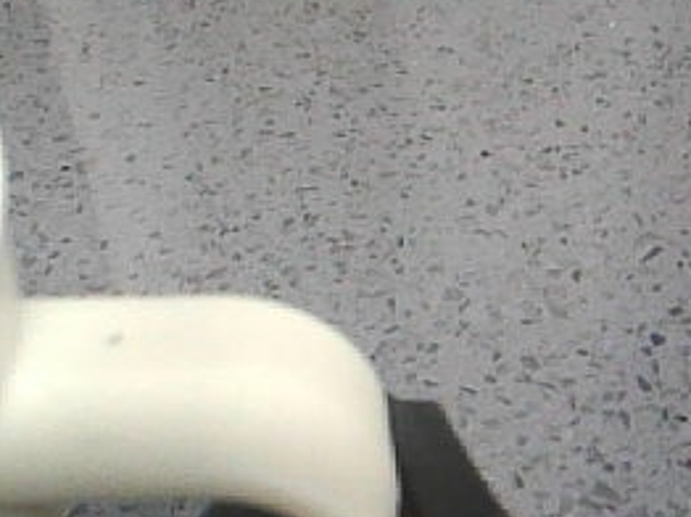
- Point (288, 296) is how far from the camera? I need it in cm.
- 22.2 cm
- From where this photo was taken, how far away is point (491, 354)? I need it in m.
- 0.208 m
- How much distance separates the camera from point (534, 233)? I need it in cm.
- 23.0 cm
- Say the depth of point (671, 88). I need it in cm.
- 26.2 cm
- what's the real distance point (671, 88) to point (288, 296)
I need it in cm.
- 9.5 cm
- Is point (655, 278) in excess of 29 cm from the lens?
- No
